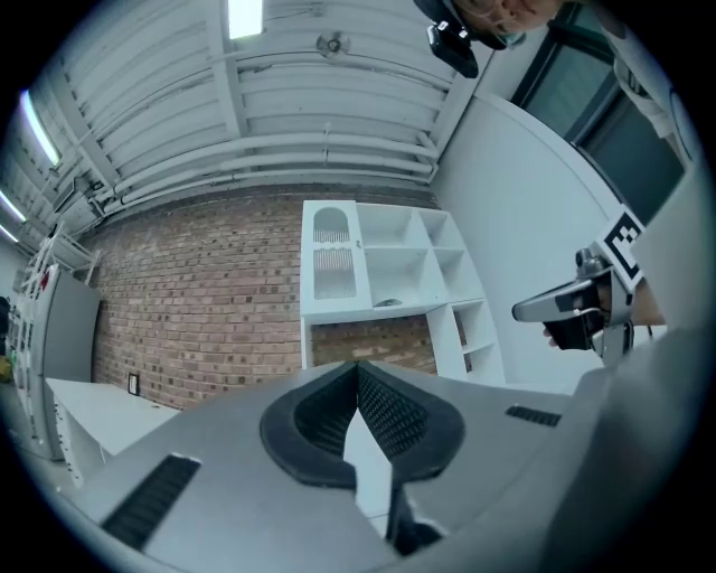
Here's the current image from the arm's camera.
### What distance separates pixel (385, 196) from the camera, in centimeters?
153.2 centimeters

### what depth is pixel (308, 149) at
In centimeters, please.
121.7 centimeters

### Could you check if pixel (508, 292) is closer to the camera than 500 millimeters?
no

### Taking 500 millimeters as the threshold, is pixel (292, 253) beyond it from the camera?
yes

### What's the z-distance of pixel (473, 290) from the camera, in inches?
36.7 inches

